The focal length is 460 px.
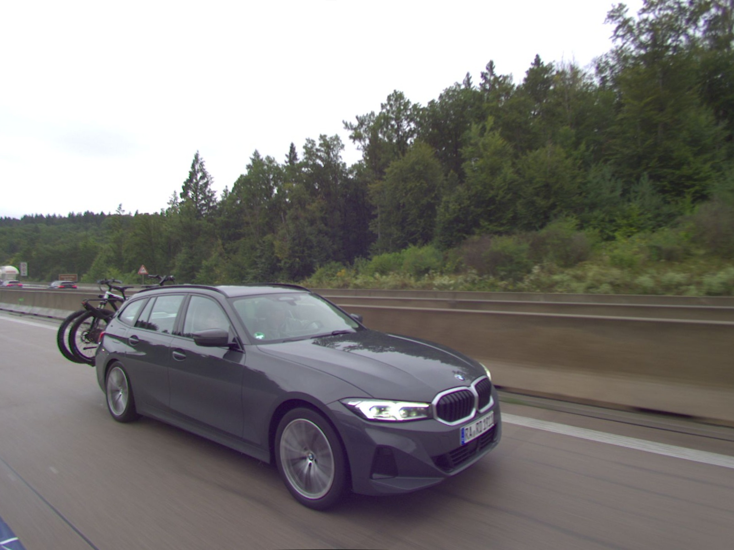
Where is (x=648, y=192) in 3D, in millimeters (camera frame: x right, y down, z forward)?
(23526, -6810, 40561)

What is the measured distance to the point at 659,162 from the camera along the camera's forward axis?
49.3 m

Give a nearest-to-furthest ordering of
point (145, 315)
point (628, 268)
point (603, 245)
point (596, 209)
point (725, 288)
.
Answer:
point (145, 315) < point (725, 288) < point (628, 268) < point (603, 245) < point (596, 209)

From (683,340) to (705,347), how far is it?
0.19 meters

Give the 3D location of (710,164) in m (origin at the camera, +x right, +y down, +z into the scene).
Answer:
(30.05, -9.53, 42.79)

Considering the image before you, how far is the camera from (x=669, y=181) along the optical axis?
146ft

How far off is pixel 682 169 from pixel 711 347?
153 feet

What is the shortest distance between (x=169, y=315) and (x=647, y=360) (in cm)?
603

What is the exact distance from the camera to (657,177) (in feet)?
151

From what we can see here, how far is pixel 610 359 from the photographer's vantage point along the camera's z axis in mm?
5525

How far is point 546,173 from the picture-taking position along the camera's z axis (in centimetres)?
4403

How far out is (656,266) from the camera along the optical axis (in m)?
25.8

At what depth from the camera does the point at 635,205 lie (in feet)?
149

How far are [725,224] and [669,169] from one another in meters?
23.2

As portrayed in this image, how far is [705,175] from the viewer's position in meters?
43.6

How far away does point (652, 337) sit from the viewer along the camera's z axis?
5.29 metres

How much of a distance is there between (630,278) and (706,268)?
3296 mm

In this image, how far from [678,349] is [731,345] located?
432 mm

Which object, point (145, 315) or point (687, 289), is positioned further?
point (687, 289)

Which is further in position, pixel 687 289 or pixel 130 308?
pixel 687 289

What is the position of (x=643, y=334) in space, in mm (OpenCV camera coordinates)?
(3049, 645, 5361)

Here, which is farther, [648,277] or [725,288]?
[648,277]

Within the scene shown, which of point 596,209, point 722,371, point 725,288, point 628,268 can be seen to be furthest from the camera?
point 596,209
